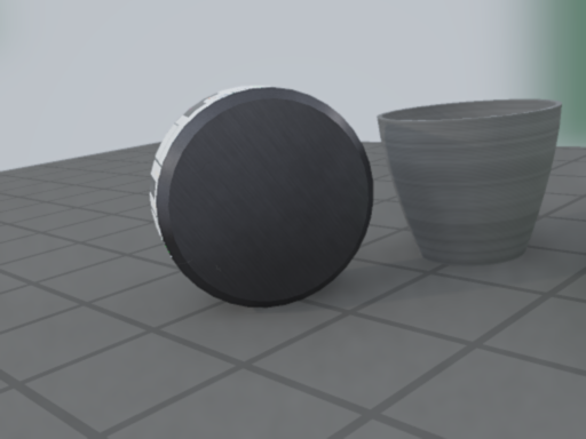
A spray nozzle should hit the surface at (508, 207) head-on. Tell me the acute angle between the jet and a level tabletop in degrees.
16
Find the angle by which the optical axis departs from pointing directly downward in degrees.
77
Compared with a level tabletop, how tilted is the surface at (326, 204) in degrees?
90
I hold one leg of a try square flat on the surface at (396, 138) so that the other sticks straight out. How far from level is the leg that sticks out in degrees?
6
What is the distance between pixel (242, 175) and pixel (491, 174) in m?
0.10
